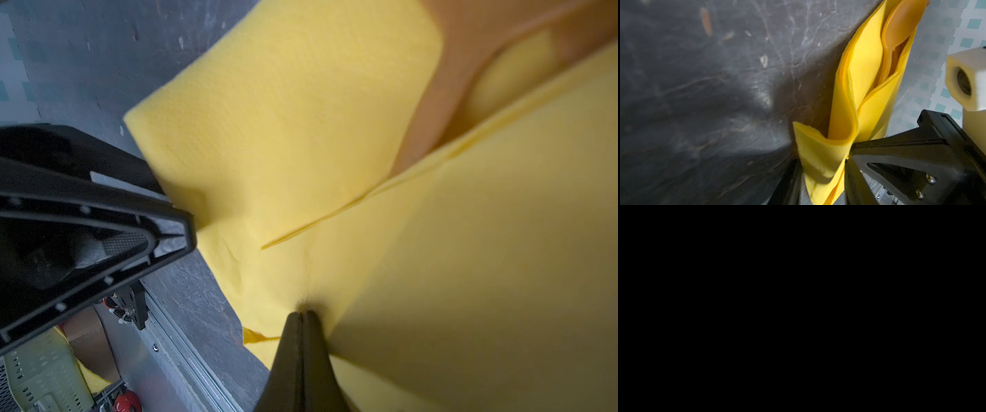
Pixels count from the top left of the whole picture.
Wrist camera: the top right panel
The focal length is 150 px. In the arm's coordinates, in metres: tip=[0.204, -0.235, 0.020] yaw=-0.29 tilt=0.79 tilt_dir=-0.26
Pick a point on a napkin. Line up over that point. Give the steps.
Napkin: pixel (866, 72)
Where the gripper would land: (820, 168)
Gap right in the image: about 0.063 m
Gap up in the image: about 0.040 m
Image right, in the arm's axes = (cos(yaw), sin(yaw)) = (cos(-0.29), sin(-0.29)) = (0.958, -0.286)
Image up, in the arm's axes = (-sin(yaw), cos(yaw)) = (0.286, 0.958)
Move = gap right * image right + gap up * image up = 0.063 * (0.958, -0.286) + 0.040 * (0.286, 0.958) = (0.072, 0.020) m
Goal = tip + move = (0.204, -0.235) + (0.072, 0.020) = (0.276, -0.215) m
Length of the move = sqrt(0.072^2 + 0.020^2) = 0.075 m
Lined up to begin with (within 0.02 m)? 0.075 >= 0.02, so no
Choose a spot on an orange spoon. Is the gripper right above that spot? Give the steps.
Orange spoon: pixel (901, 21)
Where the gripper would land: (820, 168)
Gap right in the image: about 0.090 m
Gap up in the image: about 0.075 m
Image right, in the arm's axes = (cos(yaw), sin(yaw)) = (cos(-0.29), sin(-0.29)) = (0.958, -0.286)
Image up, in the arm's axes = (-sin(yaw), cos(yaw)) = (0.286, 0.958)
Move = gap right * image right + gap up * image up = 0.090 * (0.958, -0.286) + 0.075 * (0.286, 0.958) = (0.108, 0.046) m
Goal = tip + move = (0.204, -0.235) + (0.108, 0.046) = (0.312, -0.189) m
Length of the move = sqrt(0.108^2 + 0.046^2) = 0.117 m
Lined up (within 0.02 m)? 0.117 >= 0.02, so no
